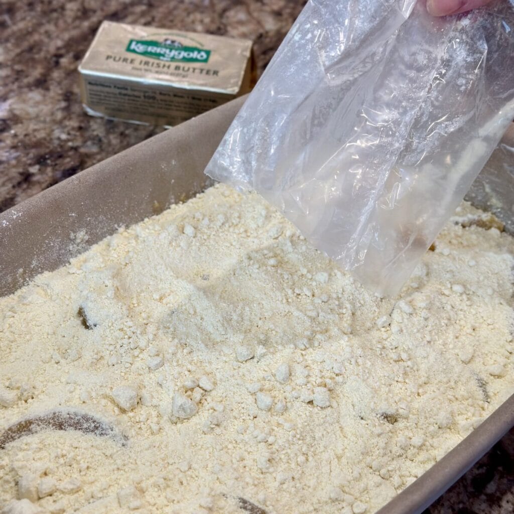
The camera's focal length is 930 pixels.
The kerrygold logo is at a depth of sixty-three centimetres.
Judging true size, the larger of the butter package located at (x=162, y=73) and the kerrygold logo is the butter package.
